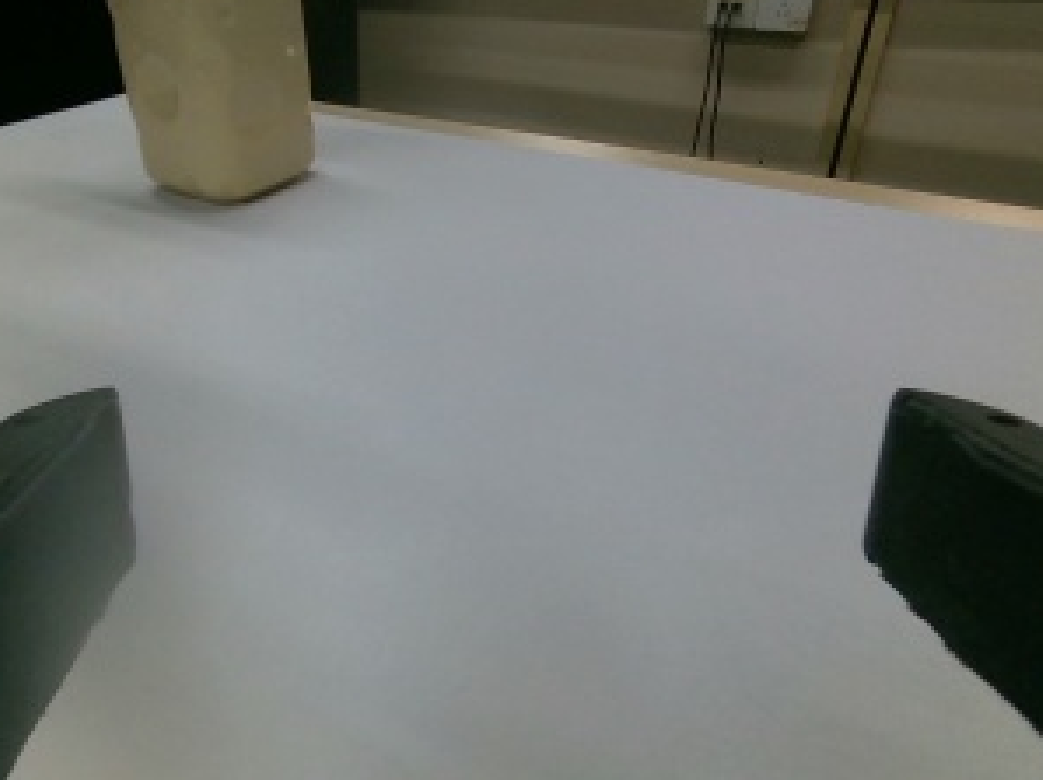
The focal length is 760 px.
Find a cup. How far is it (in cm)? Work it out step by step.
Position in the image: (215, 85)
Opposite edges: (126, 101), (309, 71)
Size in the image = √((309 − 126)² + (101 − 71)²) = 185 px
True size ≈ 10.1 cm
Distance = focal length × true size ÷ size in the image = 760 × 10.1 ÷ 185 = 41.5 cm
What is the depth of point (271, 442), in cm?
23.8
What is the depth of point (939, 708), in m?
0.154
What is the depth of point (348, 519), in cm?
20.8
